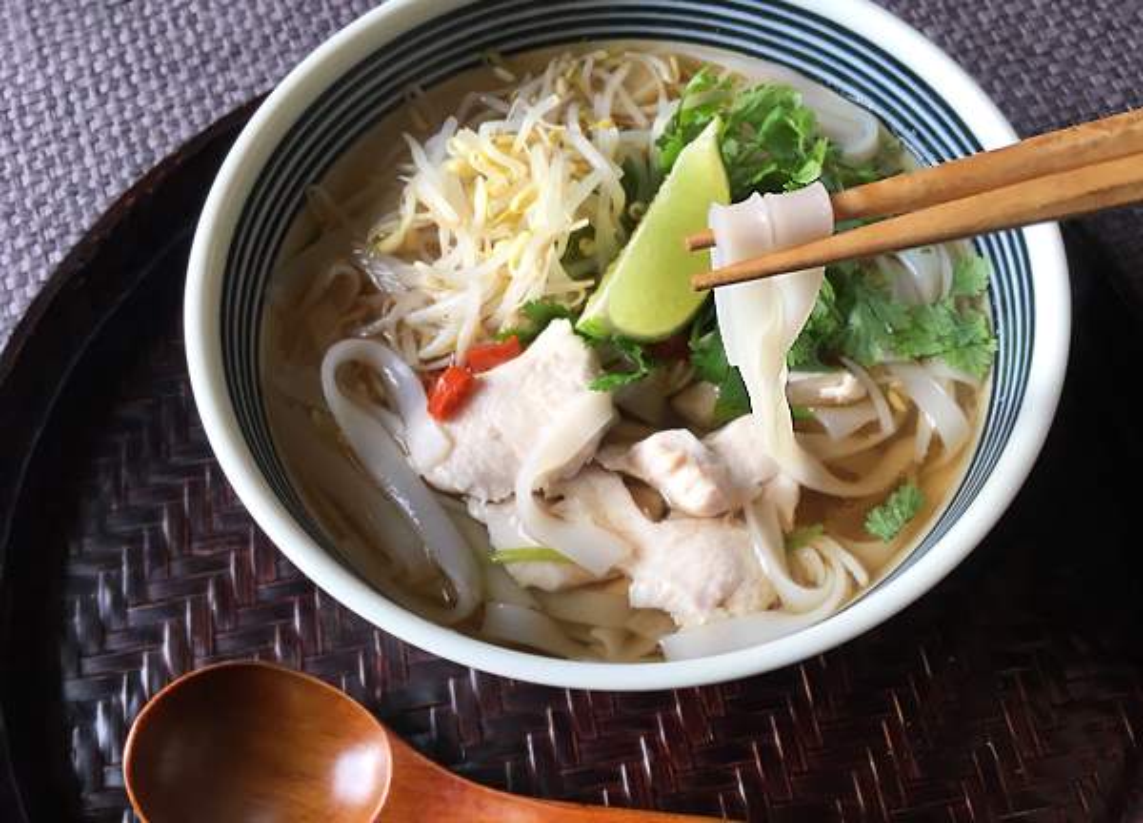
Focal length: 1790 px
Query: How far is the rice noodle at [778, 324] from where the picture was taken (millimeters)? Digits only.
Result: 372
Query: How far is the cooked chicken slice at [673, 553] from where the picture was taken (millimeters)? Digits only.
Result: 379
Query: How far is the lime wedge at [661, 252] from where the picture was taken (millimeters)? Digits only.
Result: 395
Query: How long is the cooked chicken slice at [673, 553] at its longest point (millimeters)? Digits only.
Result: 51
